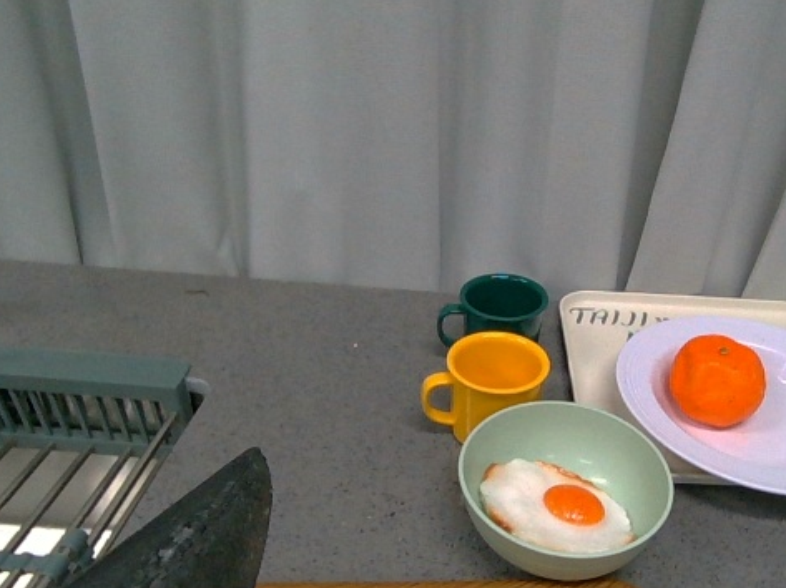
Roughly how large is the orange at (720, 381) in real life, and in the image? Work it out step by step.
Physical size: about 7.3 cm
Endpoints: (671, 365), (763, 396)
Size in pixels = sqrt((763 - 671)^2 + (396 - 365)^2) = 97 px
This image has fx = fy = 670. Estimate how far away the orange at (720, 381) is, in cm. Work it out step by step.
Distance from the camera = focal length * physical size / size in pixels = 670 * 7.3 / 97 = 50.4 cm
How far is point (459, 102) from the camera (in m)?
0.62
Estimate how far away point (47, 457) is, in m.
0.57
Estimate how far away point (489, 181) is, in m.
0.65
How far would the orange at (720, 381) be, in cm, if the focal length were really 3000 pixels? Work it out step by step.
Distance from the camera = focal length * physical size / size in pixels = 3000 * 7.3 / 97 = 225.8 cm
